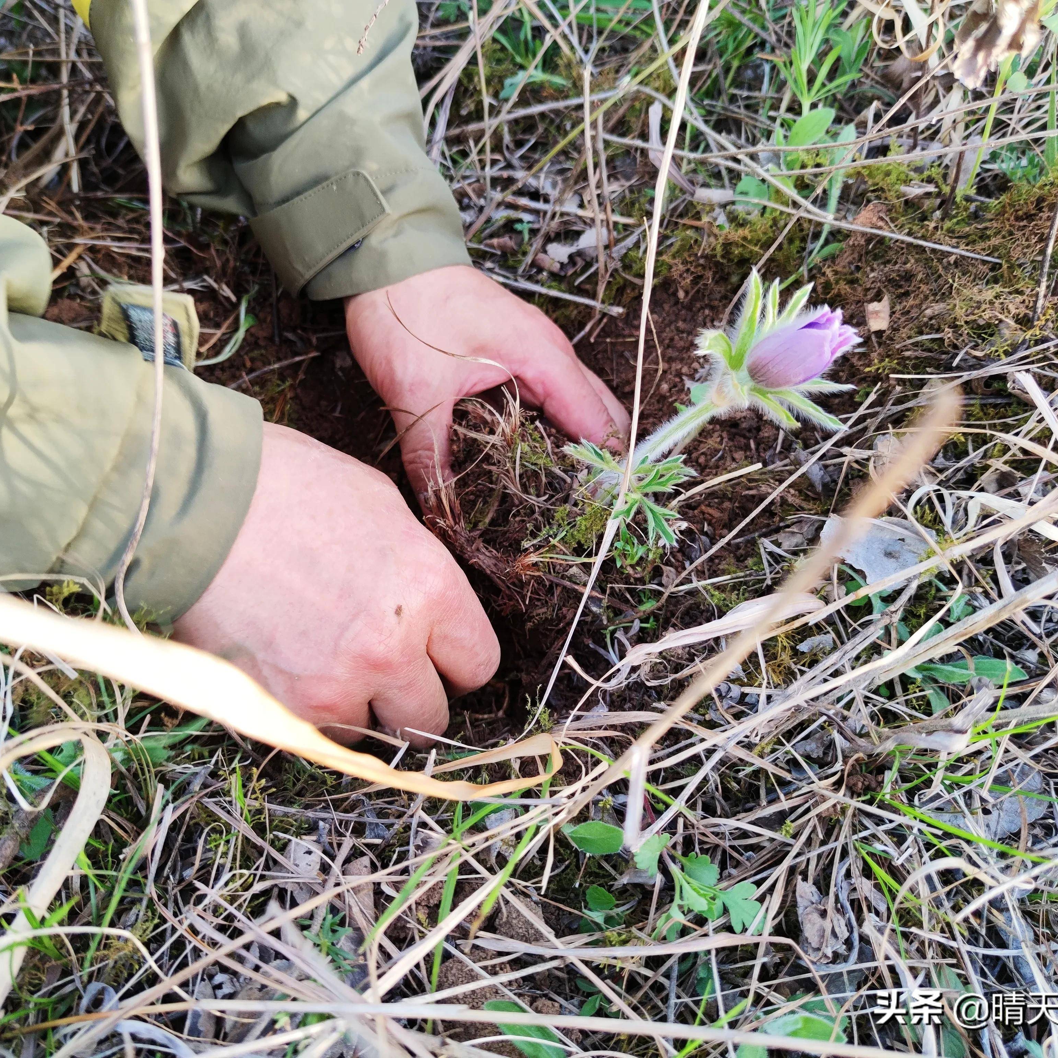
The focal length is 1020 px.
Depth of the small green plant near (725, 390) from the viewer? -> The depth is 43.2 centimeters.
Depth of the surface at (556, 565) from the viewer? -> The depth is 49.7 centimeters.
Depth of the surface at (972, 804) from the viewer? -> The depth is 41.5 centimeters.
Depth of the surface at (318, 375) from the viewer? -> The depth is 59.3 centimeters.
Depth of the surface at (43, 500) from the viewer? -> The depth is 42.0 centimeters.
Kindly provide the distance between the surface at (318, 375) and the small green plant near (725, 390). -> About 25.9 centimeters apart.
